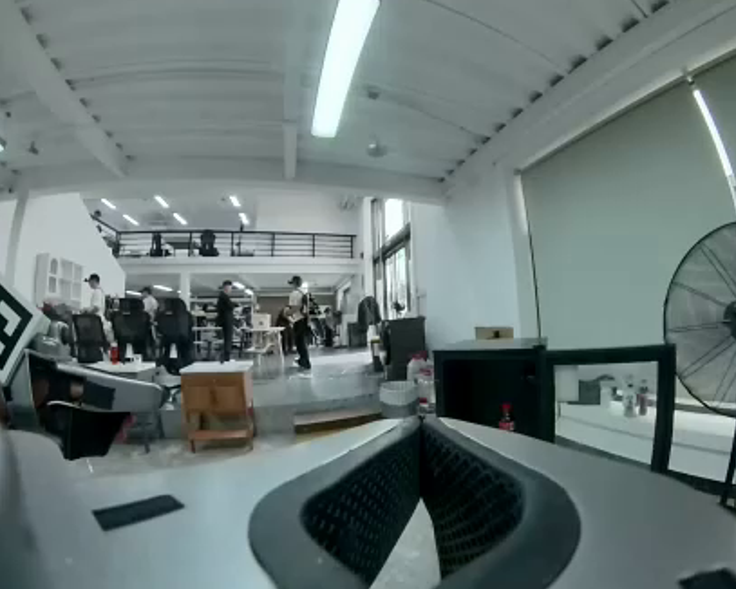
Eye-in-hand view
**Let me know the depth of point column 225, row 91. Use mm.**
1737 millimeters

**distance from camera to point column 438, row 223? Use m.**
3.598 meters

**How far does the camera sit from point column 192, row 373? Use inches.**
89.3 inches

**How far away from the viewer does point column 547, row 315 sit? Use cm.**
209.7 centimeters

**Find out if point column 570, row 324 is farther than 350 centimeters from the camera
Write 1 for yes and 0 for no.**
0

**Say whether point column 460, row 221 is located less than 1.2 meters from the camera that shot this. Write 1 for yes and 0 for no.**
0

